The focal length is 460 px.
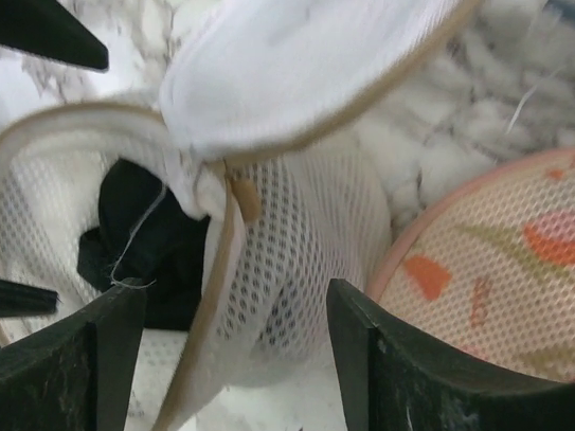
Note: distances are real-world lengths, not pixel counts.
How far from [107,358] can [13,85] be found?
0.42 metres

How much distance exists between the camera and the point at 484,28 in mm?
251

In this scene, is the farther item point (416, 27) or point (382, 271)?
point (382, 271)

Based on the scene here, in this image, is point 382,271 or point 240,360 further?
point 382,271

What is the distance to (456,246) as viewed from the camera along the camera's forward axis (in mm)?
204

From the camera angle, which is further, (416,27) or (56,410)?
(416,27)

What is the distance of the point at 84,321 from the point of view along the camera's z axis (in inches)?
3.90

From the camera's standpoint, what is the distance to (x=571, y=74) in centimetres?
23.2

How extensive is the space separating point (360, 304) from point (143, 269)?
126 mm

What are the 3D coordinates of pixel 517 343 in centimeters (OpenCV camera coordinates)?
(9.2, 5.2, 18.9)

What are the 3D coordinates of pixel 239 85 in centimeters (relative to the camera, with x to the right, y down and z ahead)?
(-1.7, -4.4, 15.7)

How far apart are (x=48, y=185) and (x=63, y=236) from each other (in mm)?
29

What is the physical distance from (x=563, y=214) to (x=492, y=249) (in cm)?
2.9

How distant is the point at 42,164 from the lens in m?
0.23

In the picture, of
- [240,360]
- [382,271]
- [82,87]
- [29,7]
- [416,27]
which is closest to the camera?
[416,27]

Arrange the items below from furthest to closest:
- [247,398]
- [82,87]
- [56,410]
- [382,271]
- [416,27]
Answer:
1. [82,87]
2. [247,398]
3. [382,271]
4. [416,27]
5. [56,410]

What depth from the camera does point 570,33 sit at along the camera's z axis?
0.23 meters

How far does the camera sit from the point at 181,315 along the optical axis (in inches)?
8.09

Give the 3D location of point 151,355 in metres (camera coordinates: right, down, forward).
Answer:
(-0.062, 0.064, 0.205)

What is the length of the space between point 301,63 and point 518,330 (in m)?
0.14

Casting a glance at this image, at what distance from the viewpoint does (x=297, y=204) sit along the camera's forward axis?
18.6 cm

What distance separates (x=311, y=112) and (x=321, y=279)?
0.281 ft

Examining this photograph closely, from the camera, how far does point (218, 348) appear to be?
16.6 cm
